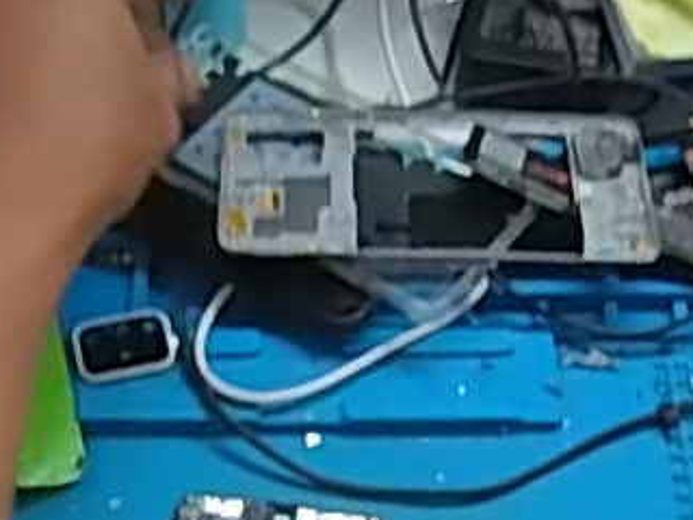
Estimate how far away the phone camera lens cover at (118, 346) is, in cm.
49.7
